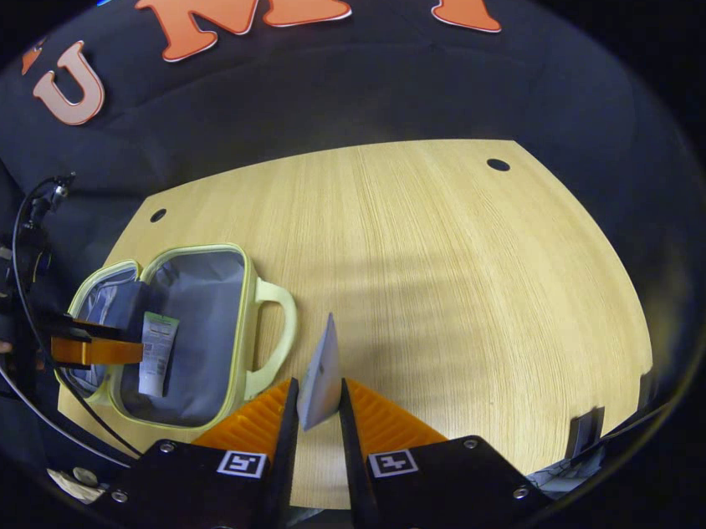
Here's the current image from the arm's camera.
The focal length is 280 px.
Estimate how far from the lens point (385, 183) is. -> 0.536m
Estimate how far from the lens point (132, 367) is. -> 0.263m
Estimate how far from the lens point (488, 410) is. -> 0.251m
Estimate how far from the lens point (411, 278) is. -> 0.389m
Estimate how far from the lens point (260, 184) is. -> 0.600m
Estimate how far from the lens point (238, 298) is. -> 0.366m
